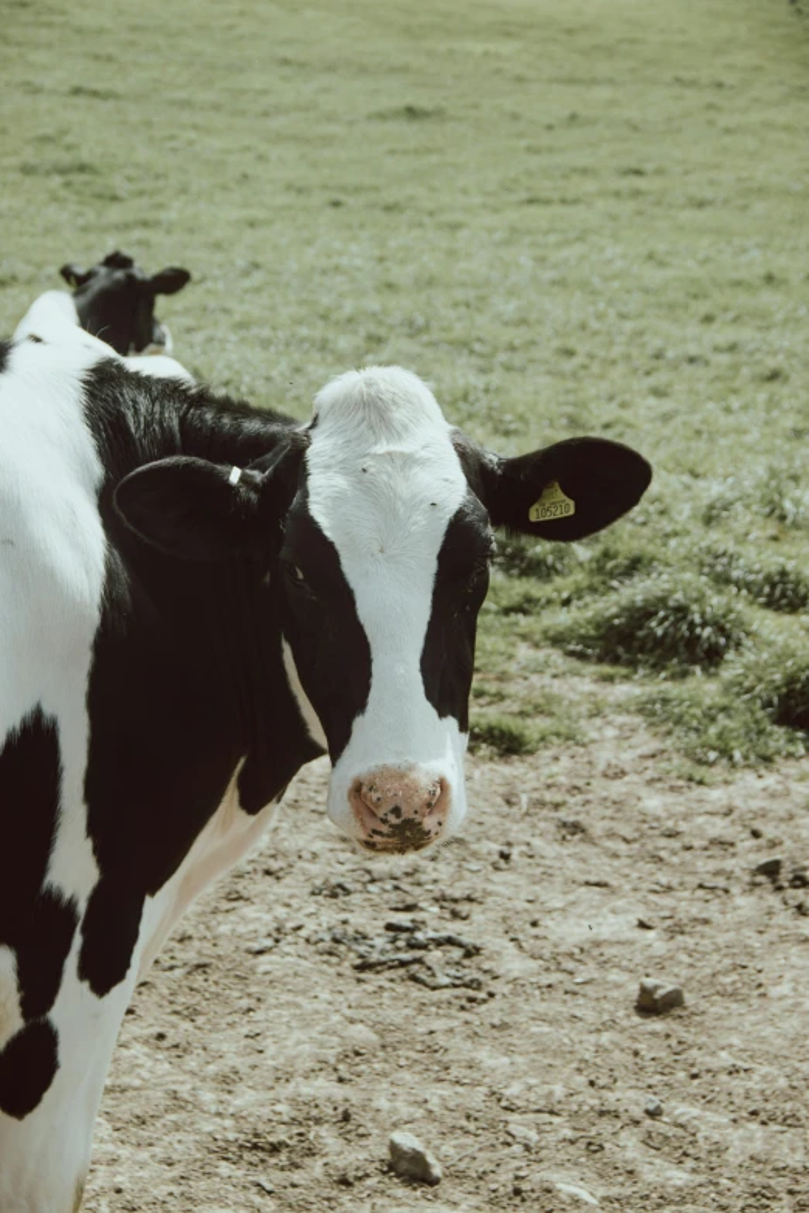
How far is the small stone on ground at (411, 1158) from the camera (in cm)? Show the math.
Opposite edges: (389, 1136), (438, 1183)
Physical size ≈ 18.9 cm
Size in pixels = √((438 - 389)² + (1183 - 1136)²) = 68 px
Focal length ≈ 1430 px
Distance from the camera = focal length · physical size / size in pixels = 1430 · 18.9 / 68 = 397.5 cm
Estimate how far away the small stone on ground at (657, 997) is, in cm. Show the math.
Opposite edges: (636, 999), (685, 999)
Physical size ≈ 16.3 cm
Size in pixels = 685 - 636 = 49 px
Distance from the camera = focal length · physical size / size in pixels = 1430 · 16.3 / 49 = 475.7 cm
